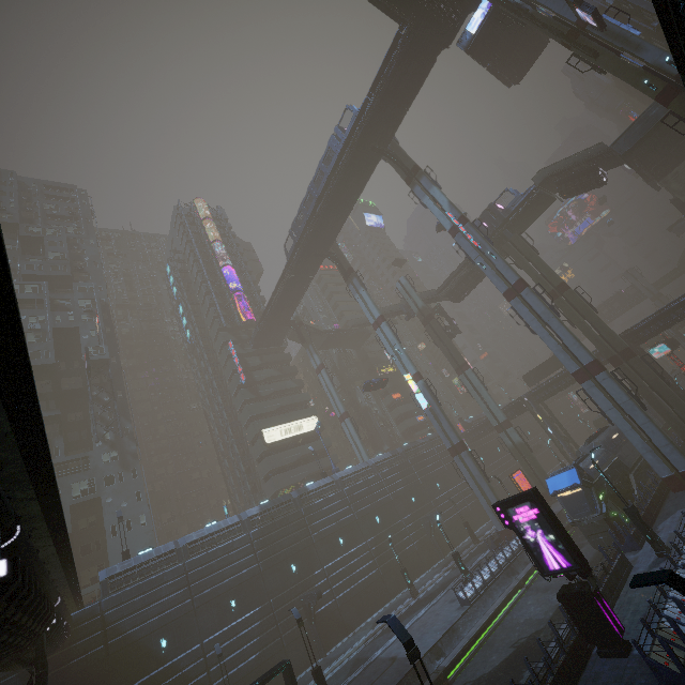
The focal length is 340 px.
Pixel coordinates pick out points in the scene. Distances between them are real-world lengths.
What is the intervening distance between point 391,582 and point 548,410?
31.5m

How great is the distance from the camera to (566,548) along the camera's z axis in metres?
14.0

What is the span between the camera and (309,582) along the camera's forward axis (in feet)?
110

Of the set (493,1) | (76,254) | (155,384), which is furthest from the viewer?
(155,384)

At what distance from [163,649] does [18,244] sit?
63187mm

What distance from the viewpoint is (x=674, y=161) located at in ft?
137

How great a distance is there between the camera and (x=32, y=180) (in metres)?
66.0

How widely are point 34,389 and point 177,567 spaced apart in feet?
105

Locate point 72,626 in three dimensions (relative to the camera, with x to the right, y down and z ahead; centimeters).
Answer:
(-1948, 2048, 2469)

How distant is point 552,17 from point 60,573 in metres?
48.4

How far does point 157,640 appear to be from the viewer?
1040 inches

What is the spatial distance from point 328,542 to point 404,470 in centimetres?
1498

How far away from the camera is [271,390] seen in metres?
59.1

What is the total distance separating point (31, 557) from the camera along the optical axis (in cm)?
964

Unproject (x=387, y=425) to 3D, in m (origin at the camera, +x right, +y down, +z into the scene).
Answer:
(8.79, 16.03, 66.19)

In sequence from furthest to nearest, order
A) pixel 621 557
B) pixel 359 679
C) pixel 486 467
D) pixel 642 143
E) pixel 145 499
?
1. pixel 486 467
2. pixel 145 499
3. pixel 642 143
4. pixel 359 679
5. pixel 621 557

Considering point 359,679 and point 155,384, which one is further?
point 155,384

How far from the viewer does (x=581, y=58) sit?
2633 cm

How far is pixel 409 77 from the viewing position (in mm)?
34375

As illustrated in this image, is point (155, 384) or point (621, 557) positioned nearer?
point (621, 557)

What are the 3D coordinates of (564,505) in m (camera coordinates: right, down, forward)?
(15.93, 11.71, 24.56)

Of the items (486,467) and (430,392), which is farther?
(486,467)

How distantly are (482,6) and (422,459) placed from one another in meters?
52.0
